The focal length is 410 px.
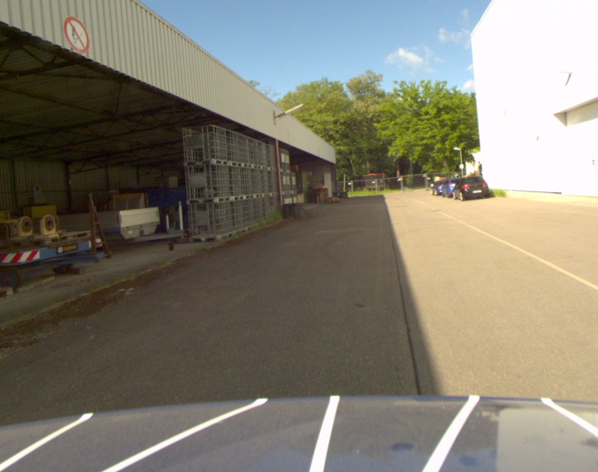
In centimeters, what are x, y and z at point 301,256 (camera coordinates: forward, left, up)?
(1005, -12, -46)

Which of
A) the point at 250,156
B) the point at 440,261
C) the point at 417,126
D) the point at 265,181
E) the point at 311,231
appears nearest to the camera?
the point at 440,261

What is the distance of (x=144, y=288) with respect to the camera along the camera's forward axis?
7.75 m

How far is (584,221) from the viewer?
1125 centimetres

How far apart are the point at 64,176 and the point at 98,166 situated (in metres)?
2.21

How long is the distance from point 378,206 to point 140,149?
1489 centimetres

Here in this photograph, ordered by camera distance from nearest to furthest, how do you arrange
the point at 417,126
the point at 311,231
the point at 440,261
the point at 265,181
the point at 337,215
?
the point at 440,261, the point at 311,231, the point at 265,181, the point at 337,215, the point at 417,126

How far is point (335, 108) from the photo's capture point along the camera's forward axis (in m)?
59.8

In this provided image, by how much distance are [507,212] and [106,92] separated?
50.8 ft

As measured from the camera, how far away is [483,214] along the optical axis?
1651 cm

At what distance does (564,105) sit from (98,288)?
21.6m

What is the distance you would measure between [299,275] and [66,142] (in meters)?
14.6

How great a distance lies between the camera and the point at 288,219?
19663mm

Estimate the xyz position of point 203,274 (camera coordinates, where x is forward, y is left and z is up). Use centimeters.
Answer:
(868, 188, -75)

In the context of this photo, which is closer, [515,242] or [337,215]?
[515,242]

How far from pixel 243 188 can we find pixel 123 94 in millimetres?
5582

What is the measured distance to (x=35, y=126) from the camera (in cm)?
1697

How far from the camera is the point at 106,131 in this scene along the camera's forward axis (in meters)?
20.0

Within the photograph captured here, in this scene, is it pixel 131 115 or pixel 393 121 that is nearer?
pixel 131 115

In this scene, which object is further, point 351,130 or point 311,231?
point 351,130

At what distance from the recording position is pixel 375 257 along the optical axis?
356 inches

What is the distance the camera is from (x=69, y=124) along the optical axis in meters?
17.7

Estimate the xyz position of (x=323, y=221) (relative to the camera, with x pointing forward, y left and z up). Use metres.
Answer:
(18.61, -1.20, 0.70)
